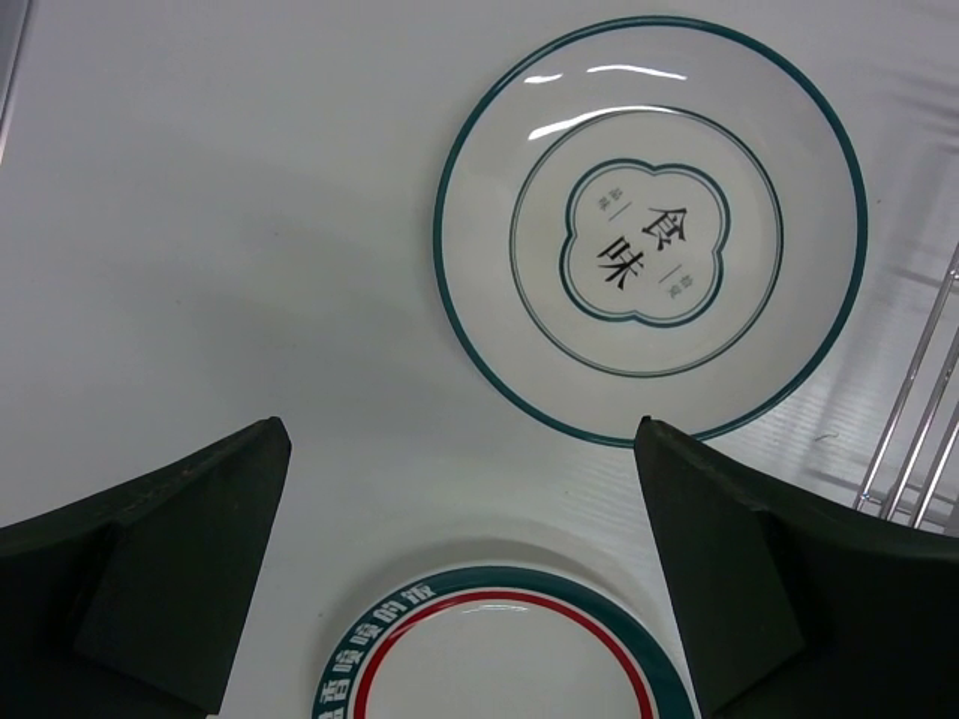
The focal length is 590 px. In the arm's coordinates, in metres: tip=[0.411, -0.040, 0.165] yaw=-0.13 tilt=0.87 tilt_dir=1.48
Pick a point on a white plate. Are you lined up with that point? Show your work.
White plate: pixel (651, 217)
Where the gripper would land, going straight down: (486, 394)
Error right in the image: about 0.082 m
Error up in the image: about 0.087 m
Image right, in the arm's axes = (cos(yaw), sin(yaw)) = (cos(-0.13), sin(-0.13)) = (0.992, -0.130)
Image up, in the arm's axes = (-sin(yaw), cos(yaw)) = (0.130, 0.992)
Move = error right * image right + error up * image up = 0.082 * (0.992, -0.130) + 0.087 * (0.130, 0.992) = (0.093, 0.076) m
New position = tip + move = (0.411, -0.040) + (0.093, 0.076) = (0.504, 0.036) m
Length of the move = sqrt(0.093^2 + 0.076^2) = 0.120 m
Lined up (within 0.02 m)? 0.120 >= 0.02, so no
